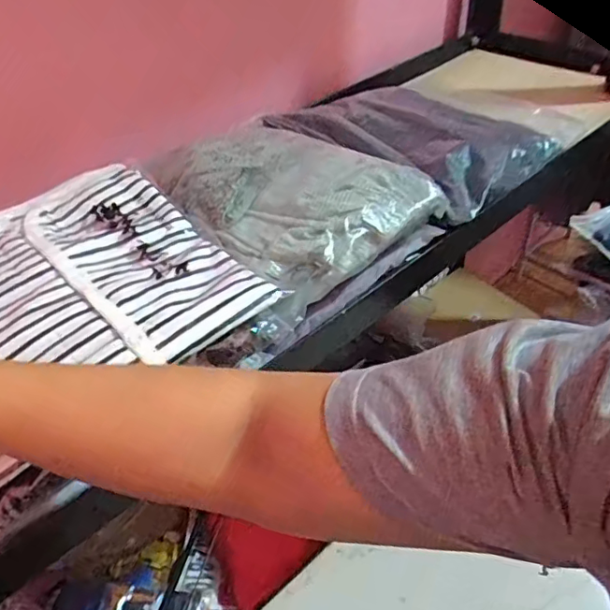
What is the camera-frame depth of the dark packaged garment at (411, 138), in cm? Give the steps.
Edge pixels: (266, 116), (509, 191)
Physical span across the view: about 33.4 cm
Span in the image = sqrt((509 - 266)^2 + (191 - 116)^2) = 254 px
Focal length: about 560 px
Distance = focal length * physical span / span in the image = 560 * 33.4 / 254 = 73.6 cm
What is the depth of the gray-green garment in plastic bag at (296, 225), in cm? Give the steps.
Edge pixels: (145, 168), (448, 205)
Physical span across the view: about 33.2 cm
Span in the image = sqrt((448 - 145)^2 + (205 - 168)^2) = 305 px
Distance = focal length * physical span / span in the image = 560 * 33.2 / 305 = 61.0 cm
